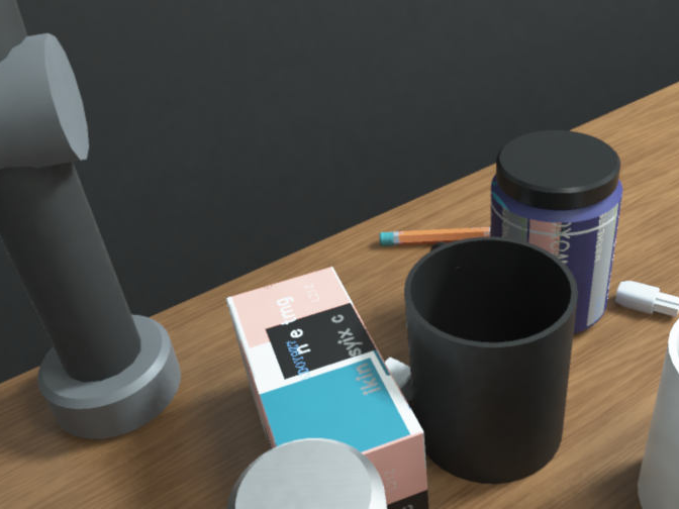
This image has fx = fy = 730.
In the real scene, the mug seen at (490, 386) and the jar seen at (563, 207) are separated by 12.2 cm, point to point.
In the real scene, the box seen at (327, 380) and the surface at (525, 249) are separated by 12.5 cm, point to point.
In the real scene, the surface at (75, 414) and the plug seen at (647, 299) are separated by 36.1 cm, point to point.
